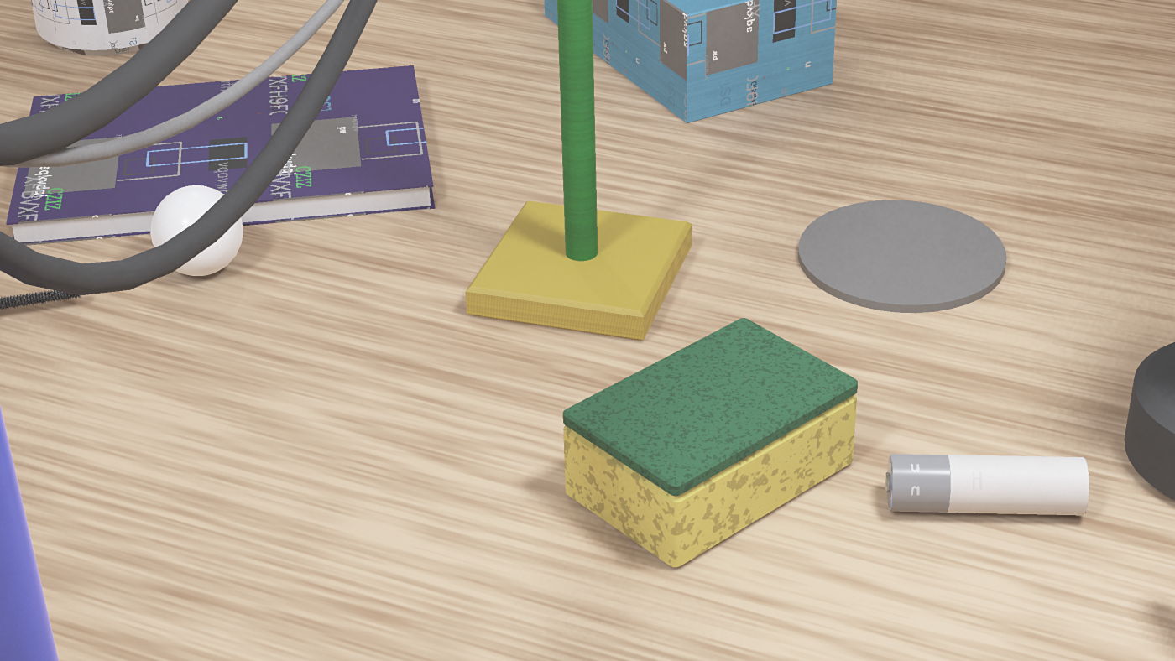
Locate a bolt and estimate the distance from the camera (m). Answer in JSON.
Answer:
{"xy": [34, 299], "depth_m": 0.830}

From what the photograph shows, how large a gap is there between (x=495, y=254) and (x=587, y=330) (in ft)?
0.195

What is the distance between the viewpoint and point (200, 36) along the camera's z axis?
466 millimetres

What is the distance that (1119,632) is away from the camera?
0.651 m

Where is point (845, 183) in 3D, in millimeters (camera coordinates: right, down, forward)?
(122, -70, 917)

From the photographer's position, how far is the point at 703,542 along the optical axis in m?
0.685

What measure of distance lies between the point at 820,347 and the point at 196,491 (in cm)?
25.9

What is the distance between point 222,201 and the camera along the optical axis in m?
0.500

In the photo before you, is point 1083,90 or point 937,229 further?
point 1083,90

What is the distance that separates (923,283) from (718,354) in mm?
145

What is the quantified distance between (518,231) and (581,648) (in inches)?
10.09

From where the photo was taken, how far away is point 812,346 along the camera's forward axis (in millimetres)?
801

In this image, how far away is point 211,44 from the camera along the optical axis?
1.065 metres

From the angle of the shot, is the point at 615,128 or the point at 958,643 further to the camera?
the point at 615,128

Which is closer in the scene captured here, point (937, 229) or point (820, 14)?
point (937, 229)

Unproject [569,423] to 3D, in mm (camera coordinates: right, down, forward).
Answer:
(-7, 33, 697)

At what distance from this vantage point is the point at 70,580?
2.250 feet

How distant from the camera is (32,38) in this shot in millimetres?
1078

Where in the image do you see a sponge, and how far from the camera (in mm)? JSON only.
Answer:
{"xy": [708, 439], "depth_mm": 682}
